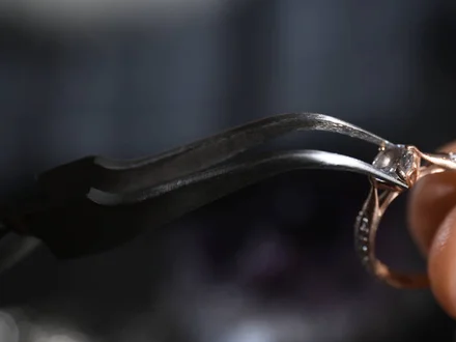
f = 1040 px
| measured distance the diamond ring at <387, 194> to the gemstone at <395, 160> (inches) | 0.3 |
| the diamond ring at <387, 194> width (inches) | 0.7 |
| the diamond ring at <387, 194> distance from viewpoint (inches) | 5.2 |
